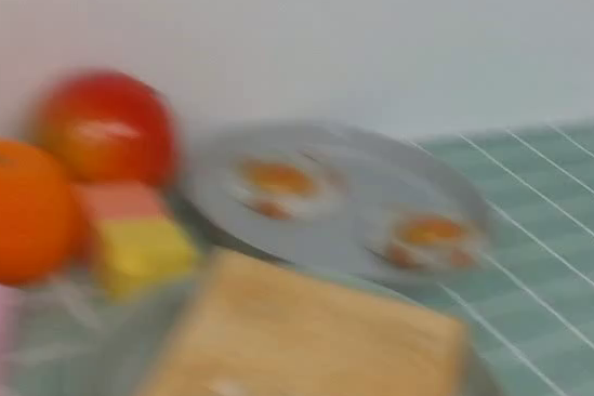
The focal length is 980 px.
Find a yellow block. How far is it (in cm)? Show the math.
Location: (147, 256)
Endpoints: (96, 267), (183, 232)
Size in pixels = √((183 - 96)² + (267 - 232)²) = 94 px
Actual size ≈ 4.2 cm
Depth = focal length · actual size / size in pixels = 980 · 4.2 / 94 = 43.8 cm
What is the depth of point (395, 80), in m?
0.701
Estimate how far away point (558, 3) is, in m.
0.764
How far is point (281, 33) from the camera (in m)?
0.623
